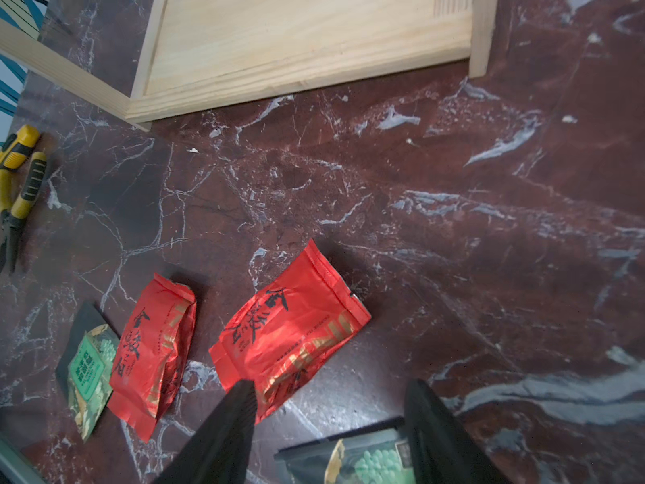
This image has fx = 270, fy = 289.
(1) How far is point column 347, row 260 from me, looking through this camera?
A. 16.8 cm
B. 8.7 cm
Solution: A.
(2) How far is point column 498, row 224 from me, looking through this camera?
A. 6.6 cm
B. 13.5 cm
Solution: B.
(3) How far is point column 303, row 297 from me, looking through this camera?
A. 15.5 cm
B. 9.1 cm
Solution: A.
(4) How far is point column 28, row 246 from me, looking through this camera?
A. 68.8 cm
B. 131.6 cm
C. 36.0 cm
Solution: C.
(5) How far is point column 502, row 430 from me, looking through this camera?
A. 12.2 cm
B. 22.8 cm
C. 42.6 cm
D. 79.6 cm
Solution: A.
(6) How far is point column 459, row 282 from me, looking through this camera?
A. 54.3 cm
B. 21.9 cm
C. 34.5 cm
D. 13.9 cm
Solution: D.
